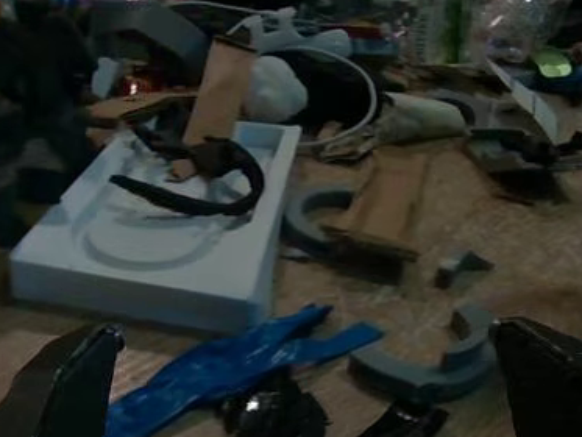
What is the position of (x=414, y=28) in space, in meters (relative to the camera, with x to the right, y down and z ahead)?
(0.106, -0.164, 0.566)

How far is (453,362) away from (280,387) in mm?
65

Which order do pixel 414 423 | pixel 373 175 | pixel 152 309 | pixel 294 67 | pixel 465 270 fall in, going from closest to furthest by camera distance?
1. pixel 414 423
2. pixel 152 309
3. pixel 465 270
4. pixel 373 175
5. pixel 294 67

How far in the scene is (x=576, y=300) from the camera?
0.296 metres

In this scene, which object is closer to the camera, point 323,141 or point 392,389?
point 392,389

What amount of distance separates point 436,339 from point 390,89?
12.90 inches

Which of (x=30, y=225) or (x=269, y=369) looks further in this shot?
(x=30, y=225)

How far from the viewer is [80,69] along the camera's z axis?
35.2cm

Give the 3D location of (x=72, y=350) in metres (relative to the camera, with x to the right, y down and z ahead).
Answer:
(-0.032, 0.019, 0.089)

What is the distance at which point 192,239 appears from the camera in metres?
0.277

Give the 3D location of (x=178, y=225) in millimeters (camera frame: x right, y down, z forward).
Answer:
(-52, 4, 287)

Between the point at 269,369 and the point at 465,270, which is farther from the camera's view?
the point at 465,270

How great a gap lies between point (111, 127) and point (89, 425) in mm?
318

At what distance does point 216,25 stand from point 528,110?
24.3cm

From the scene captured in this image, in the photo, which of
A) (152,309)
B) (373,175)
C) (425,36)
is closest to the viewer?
(152,309)

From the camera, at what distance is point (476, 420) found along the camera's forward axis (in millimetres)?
222

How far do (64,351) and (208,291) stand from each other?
0.155m

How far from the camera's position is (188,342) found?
242 mm

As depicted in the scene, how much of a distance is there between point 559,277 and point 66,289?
23.1 centimetres

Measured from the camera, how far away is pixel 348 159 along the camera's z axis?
1.387ft

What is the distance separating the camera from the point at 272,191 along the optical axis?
1.061 ft

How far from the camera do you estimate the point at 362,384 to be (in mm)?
232

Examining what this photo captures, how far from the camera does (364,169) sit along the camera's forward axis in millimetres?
393
